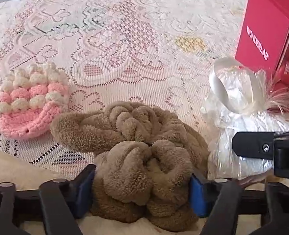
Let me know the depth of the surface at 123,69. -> Maybe 32.2 cm.
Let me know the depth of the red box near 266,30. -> Maybe 24.2 cm.
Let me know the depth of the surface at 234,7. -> Maybe 47.7 cm.
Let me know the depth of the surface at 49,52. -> Maybe 35.7 cm.
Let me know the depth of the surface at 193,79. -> Maybe 31.1 cm.
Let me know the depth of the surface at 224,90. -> Maybe 18.8 cm.
